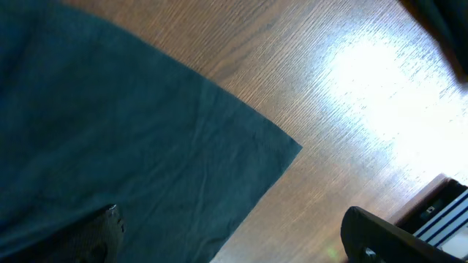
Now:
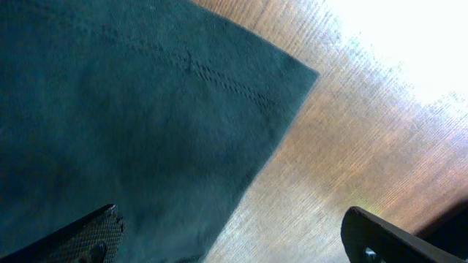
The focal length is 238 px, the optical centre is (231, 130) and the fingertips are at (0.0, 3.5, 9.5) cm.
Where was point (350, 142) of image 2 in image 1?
[315, 183]
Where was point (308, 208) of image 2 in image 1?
[290, 219]
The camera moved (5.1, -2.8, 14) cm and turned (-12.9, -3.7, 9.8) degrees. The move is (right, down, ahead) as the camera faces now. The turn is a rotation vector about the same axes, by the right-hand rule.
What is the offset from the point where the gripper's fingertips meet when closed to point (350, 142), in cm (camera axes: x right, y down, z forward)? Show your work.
Same point in image 1: (315, 183)
Lens distortion: small
With the camera's turn undone = (315, 183) rotated by (12.9, 3.7, -9.8) degrees = (334, 113)
Disparity in y = 113 − 142 = -29 px
Pixels from centre = 113 − 130 = -17 px
Depth = (focal length × move down − pixels from centre × move ahead) / disparity = (238 × (-2.8) − (-17) × 14) / (-29) = (-666.4 − (-238)) / (-29) = -428.4 / (-29) = 14.8 cm
Right of the camera = (x − centre x) × depth / focal length = (350 − 231) × 14.8 / 238 = 7.4 cm
Down from the camera = (y − centre y) × depth / focal length = (142 − 130) × 14.8 / 238 = 0.7 cm
Offset = (right, down, depth) − fingertips = (7.4, 0.7, 14.8) − (0.0, 3.5, 9.5) = (7.4, -2.8, 5.3) cm
Between the fingers? no
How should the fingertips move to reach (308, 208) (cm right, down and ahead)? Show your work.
Same point in image 1: (290, 219)
Lens distortion: small
With the camera's turn undone = (290, 219) rotated by (12.9, 3.7, -9.8) degrees = (313, 151)
Disparity in y = 151 − 208 = -57 px
Pixels from centre = 151 − 130 = 21 px
Depth = (focal length × move down − pixels from centre × move ahead) / disparity = (238 × (-2.8) − 21 × 14) / (-57) = (-666.4 − 294) / (-57) = -960.4 / (-57) = 16.8 cm
Right of the camera = (x − centre x) × depth / focal length = (308 − 231) × 16.8 / 238 = 5.4 cm
Down from the camera = (y − centre y) × depth / focal length = (208 − 130) × 16.8 / 238 = 5.5 cm
Offset = (right, down, depth) − fingertips = (5.4, 5.5, 16.8) − (0.0, 3.5, 9.5) = (5.4, 2.0, 7.3) cm
Between the fingers? no
